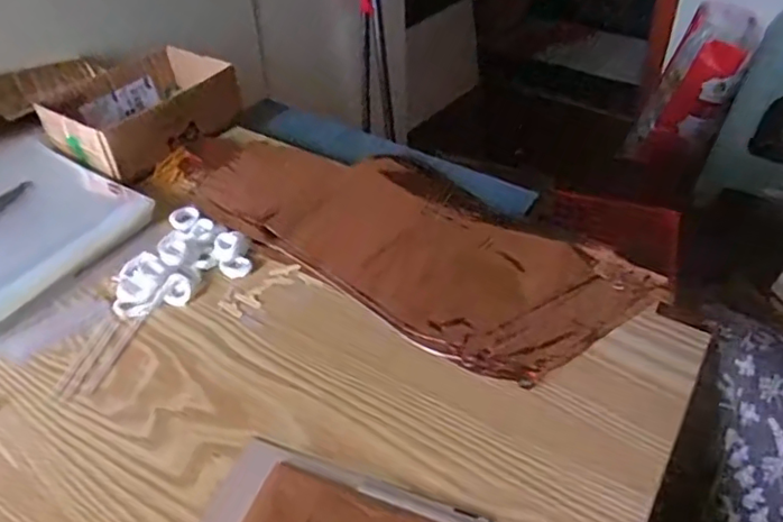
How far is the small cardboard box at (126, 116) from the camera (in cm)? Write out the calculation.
Edges: (55, 150), (233, 65)
True size ≈ 23.1 cm
Size in pixels = sqrt((233 - 55)^2 + (150 - 65)^2) = 197 px
Focal length ≈ 640 px
Depth = focal length * true size / size in pixels = 640 * 23.1 / 197 = 75.0 cm
